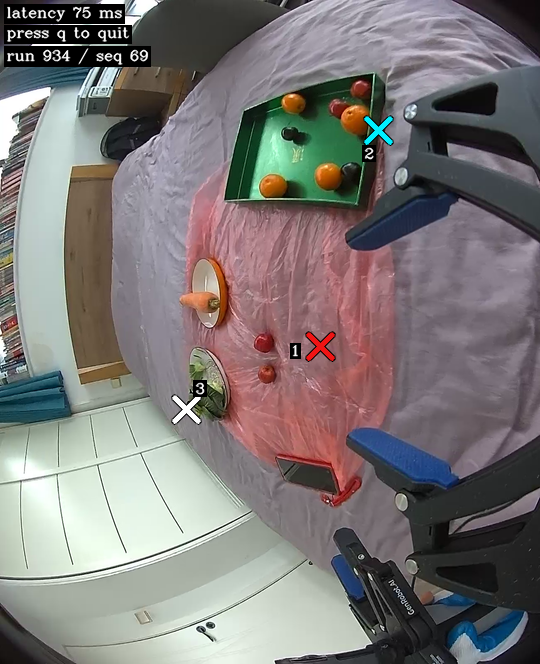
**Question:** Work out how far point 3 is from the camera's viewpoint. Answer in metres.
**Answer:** 0.877 m or so.

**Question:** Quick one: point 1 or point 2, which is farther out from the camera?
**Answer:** Point 1 is more distant.

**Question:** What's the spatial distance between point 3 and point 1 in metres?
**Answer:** They're about 0.691 m apart.

